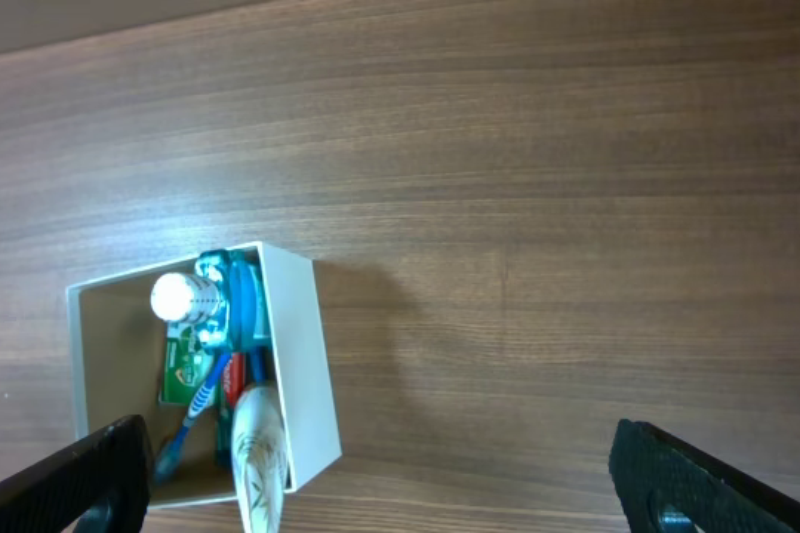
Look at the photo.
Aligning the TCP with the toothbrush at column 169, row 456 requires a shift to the left.
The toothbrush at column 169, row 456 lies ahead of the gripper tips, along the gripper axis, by 262mm.
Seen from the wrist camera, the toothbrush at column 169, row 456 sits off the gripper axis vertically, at 281mm down.
